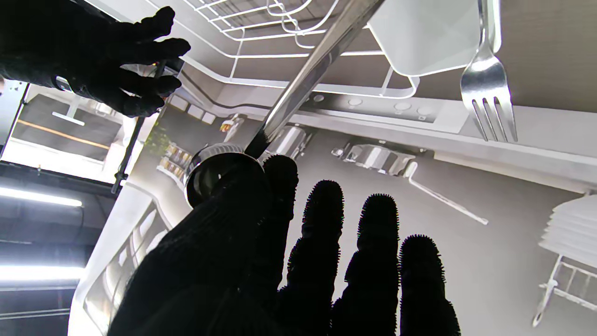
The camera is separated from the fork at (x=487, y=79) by 141 millimeters.
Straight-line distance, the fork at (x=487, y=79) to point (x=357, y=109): 375 millimeters.
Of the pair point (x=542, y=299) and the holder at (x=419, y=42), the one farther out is point (x=542, y=299).
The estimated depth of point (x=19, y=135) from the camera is 2279 millimeters.
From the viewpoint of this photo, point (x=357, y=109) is 507 millimeters away.
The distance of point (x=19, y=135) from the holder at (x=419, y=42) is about 3338 millimeters.
